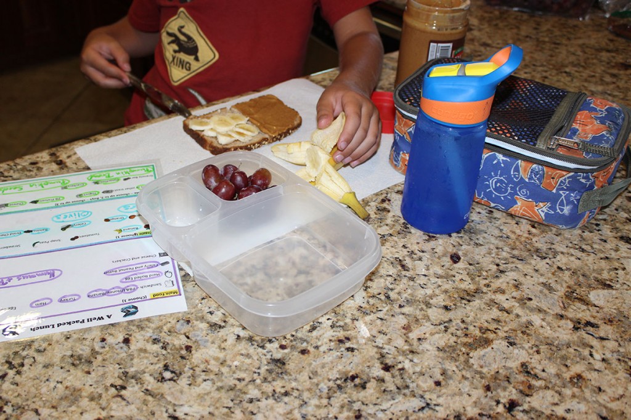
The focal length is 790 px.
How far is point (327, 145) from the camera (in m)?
0.80
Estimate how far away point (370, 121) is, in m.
0.82
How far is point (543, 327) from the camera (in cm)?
63.6
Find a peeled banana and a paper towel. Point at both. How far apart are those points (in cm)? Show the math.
Peeled banana: at (321, 164), depth: about 77.5 cm
Paper towel: at (189, 152), depth: about 82.5 cm
Offset across the image: about 13.8 cm
Depth offset = 82.5 - 77.5 = 5.0 cm
Distance = sqrt(offset across the image^2 + depth offset^2) = sqrt(13.8^2 + 5.0^2) = 14.7 cm
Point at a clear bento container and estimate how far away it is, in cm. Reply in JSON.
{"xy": [261, 244], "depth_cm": 67.7}
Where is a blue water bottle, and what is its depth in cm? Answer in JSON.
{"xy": [451, 141], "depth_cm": 65.7}
